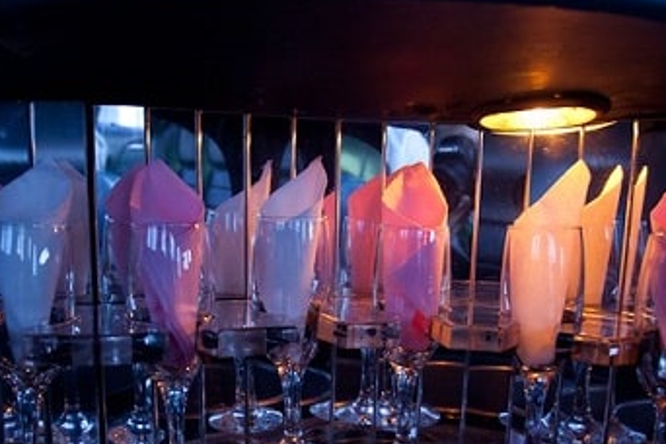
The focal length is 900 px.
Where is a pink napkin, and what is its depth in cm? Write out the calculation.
Position in the image: (170, 256)
Endpoints: (158, 160), (184, 369)
Span in pixels = sqrt((184 - 158)**2 + (369 - 160)**2) = 211 px
Actual span ~ 12.5 cm
Distance = focal length * actual span / span in pixels = 900 * 12.5 / 211 = 53.3 cm
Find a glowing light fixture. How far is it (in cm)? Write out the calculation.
Position in the image: (542, 111)
Endpoints: (478, 119), (608, 106)
Span in pixels = sqrt((608 - 478)**2 + (119 - 106)**2) = 131 px
Actual span ~ 8.4 cm
Distance = focal length * actual span / span in pixels = 900 * 8.4 / 131 = 57.7 cm
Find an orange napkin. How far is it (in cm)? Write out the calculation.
Position in the image: (409, 258)
Endpoints: (413, 164), (413, 349)
Span in pixels = 349 - 164 = 185 px
Actual span ~ 12.4 cm
Distance = focal length * actual span / span in pixels = 900 * 12.4 / 185 = 60.3 cm
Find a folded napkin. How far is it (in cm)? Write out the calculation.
Position in the image: (546, 263)
Endpoints: (524, 361), (573, 162)
Span in pixels = sqrt((573 - 524)**2 + (361 - 162)**2) = 205 px
Actual span ~ 12.8 cm
Distance = focal length * actual span / span in pixels = 900 * 12.8 / 205 = 56.2 cm
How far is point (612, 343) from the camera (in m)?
0.539
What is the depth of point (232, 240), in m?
0.666
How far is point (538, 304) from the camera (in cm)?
56.5
